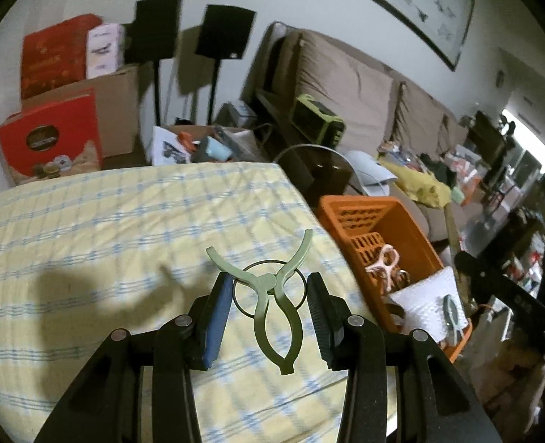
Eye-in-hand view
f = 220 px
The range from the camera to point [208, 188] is 278 millimeters.
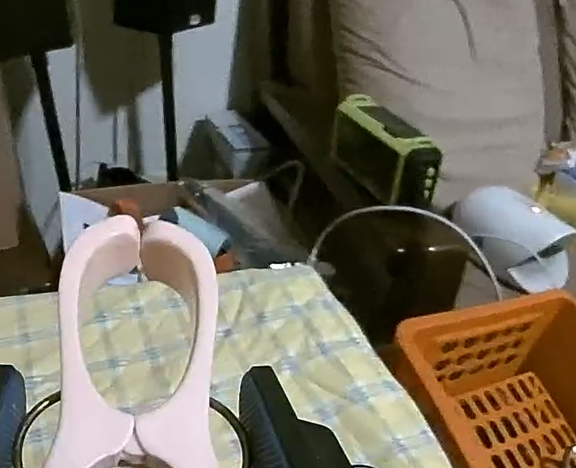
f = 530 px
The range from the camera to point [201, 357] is 114 millimeters.
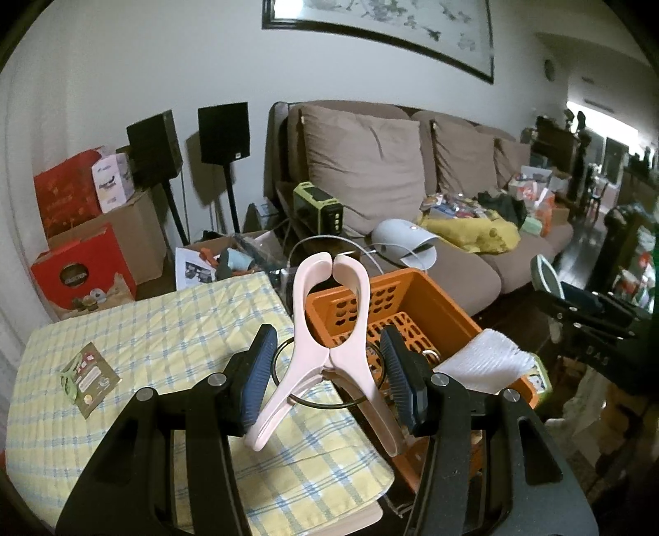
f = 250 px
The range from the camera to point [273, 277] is 666 millimeters.
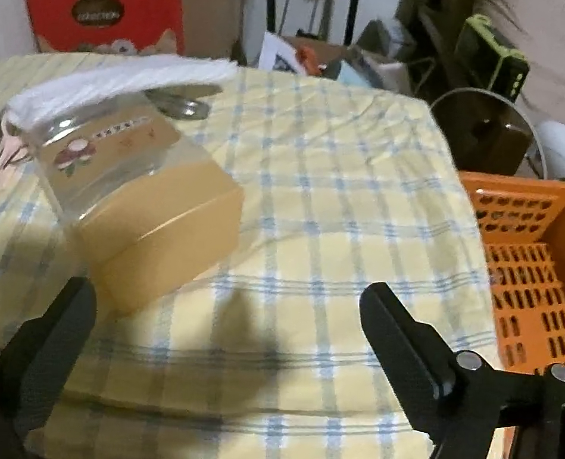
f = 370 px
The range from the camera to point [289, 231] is 246 millimeters.
